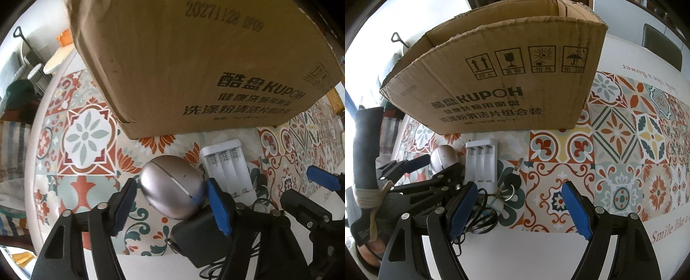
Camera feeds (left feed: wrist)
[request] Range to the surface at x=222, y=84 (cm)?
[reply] It's about 6.7cm away.
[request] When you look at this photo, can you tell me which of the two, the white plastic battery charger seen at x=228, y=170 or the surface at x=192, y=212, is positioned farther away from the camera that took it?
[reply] It would be the white plastic battery charger seen at x=228, y=170.
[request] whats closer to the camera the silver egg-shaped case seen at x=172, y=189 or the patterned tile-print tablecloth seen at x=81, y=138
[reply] The silver egg-shaped case is nearer the lens.
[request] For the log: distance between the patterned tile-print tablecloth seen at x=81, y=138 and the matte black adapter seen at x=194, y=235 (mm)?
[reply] Around 162mm.
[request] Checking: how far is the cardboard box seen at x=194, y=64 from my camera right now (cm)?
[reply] Roughly 5.1cm from the viewpoint.
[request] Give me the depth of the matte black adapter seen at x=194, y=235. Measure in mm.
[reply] 89mm.
